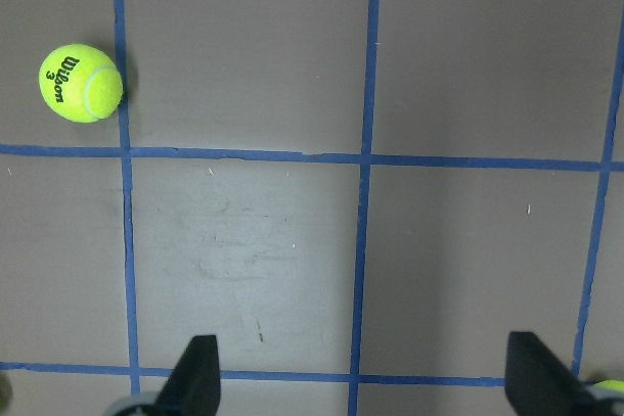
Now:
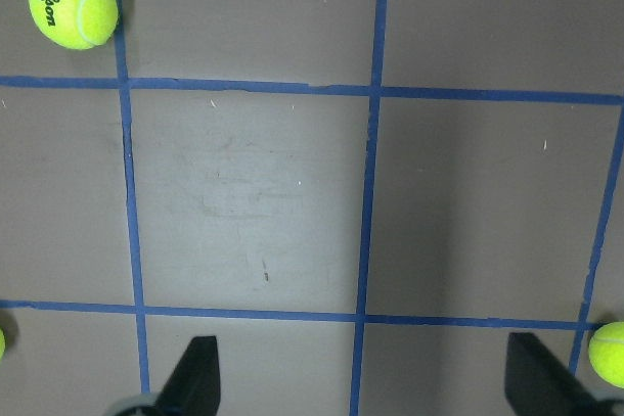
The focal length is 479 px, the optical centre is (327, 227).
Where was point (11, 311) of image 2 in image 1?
[6, 373]
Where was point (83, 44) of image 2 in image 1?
[88, 118]
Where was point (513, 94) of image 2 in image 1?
[496, 162]
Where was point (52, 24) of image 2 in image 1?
[60, 100]
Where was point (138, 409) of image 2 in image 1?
on the gripper
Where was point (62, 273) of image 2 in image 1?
[59, 335]
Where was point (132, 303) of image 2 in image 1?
[127, 364]
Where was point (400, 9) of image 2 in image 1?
[388, 85]
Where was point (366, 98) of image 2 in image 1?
[357, 166]
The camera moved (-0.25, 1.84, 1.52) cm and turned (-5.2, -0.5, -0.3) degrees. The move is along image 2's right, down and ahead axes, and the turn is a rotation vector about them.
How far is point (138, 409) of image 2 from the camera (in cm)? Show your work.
Same point in image 1: it moves with the camera, so can't triangulate
Depth by eye ≈ 10.2 cm
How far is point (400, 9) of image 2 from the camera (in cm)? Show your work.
Same point in image 1: (388, 85)
Lens distortion: small
Corrected for the turn = (388, 85) rotated by (5.2, 0.5, 0.3) degrees = (395, 36)
Disparity in y = 36 - 9 = 27 px
Pixels from centre = 36 - 227 = -191 px
Depth = (focal length * move down - pixels from centre * move ahead) / disparity = (479 * 1.84 - (-191) * 1.52) / 27 = (881.36 - (-290.32)) / 27 = 1171.68 / 27 = 43.4 cm
